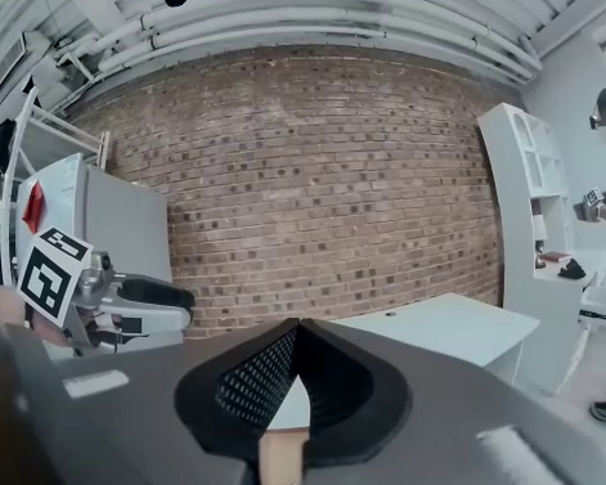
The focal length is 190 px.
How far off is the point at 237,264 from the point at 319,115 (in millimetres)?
920

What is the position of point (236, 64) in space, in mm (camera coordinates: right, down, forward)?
(-430, -1113, 909)

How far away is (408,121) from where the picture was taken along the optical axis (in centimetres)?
97.0

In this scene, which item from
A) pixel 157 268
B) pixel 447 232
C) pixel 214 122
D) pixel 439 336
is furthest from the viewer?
pixel 447 232

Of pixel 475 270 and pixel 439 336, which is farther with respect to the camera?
pixel 475 270

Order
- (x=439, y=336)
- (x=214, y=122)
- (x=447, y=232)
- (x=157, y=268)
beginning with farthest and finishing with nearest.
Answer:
(x=447, y=232) > (x=214, y=122) > (x=157, y=268) > (x=439, y=336)

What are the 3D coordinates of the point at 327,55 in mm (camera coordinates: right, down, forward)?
(159, -1203, 935)

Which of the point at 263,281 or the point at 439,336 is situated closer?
the point at 439,336

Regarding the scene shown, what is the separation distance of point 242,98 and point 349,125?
637 millimetres

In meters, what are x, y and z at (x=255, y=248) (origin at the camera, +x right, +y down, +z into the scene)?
(-0.237, 0.033, 0.953)

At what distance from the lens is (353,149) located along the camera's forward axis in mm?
960

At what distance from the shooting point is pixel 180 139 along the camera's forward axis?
910mm

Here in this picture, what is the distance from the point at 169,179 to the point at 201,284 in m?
0.604

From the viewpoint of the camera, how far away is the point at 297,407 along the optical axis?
0.449m

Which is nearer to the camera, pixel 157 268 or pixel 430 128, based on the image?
pixel 157 268

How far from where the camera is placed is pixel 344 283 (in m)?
0.980

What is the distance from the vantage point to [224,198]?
3.074ft

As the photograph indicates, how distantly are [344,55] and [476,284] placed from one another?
1756 mm

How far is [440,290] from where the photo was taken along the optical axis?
1.012m

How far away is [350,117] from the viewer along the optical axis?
954mm

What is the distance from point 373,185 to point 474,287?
0.963 meters

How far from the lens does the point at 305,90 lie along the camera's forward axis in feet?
3.072

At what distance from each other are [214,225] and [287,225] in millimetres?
376
